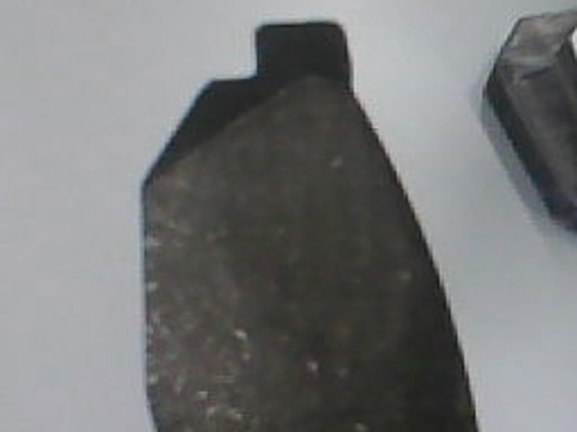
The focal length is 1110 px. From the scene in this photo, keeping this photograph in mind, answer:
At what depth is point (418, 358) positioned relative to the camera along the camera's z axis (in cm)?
12.2

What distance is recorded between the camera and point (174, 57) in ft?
4.58

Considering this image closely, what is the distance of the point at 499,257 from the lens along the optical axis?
4.244ft

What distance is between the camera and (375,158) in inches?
4.95

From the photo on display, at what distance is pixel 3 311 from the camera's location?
1.16 meters

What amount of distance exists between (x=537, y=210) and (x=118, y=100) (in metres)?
0.52

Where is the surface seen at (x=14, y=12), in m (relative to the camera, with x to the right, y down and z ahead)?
(-0.333, -0.248, 1.399)

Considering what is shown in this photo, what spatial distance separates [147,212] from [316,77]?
0.03 metres

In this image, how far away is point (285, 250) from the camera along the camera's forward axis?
0.12 metres

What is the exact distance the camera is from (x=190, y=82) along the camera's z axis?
1.38 meters

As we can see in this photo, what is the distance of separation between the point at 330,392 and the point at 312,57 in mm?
39

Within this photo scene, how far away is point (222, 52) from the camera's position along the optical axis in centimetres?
141.2

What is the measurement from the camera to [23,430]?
1087mm

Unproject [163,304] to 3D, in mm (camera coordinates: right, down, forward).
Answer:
(-14, 10, 127)

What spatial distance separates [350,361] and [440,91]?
1333mm

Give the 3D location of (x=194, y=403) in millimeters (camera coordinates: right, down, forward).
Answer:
(-11, 21, 126)

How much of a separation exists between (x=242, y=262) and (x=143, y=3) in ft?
4.45
